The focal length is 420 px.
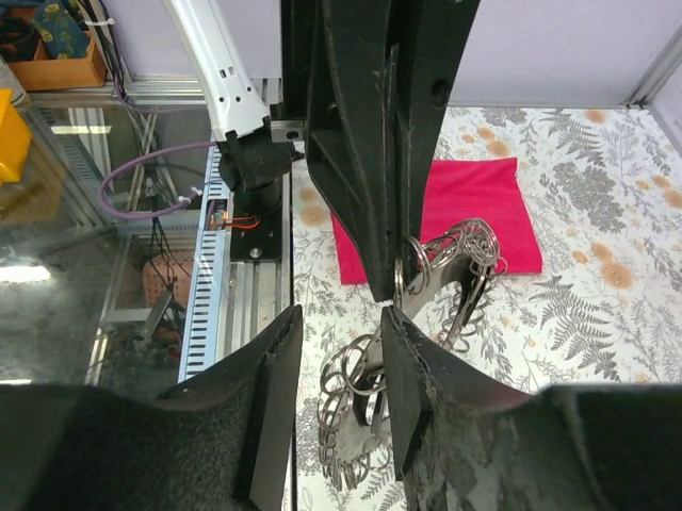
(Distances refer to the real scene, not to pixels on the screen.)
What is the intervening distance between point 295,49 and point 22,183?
0.647m

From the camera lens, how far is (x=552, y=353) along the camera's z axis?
1.735ft

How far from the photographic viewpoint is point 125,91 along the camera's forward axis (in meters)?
0.731

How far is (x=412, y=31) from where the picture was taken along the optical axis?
0.136 meters

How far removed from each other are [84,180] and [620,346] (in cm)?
79.3

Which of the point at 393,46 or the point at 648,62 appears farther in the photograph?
the point at 648,62

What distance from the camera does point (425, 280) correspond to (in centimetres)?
17.3

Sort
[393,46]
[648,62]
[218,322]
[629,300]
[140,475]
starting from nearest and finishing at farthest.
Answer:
[140,475], [393,46], [218,322], [629,300], [648,62]

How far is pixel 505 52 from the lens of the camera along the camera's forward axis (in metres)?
0.764

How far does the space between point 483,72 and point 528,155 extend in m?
0.204

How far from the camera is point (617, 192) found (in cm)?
68.8

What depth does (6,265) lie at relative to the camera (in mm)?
539

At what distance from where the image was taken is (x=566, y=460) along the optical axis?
3.2 cm

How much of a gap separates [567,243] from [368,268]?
55.5 cm

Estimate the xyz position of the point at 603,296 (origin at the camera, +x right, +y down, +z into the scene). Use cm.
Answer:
(36.2, 5.1, 57.9)

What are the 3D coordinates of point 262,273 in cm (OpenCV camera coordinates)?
(-11.0, 1.7, 56.1)

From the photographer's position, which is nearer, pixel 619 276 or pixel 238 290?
pixel 238 290
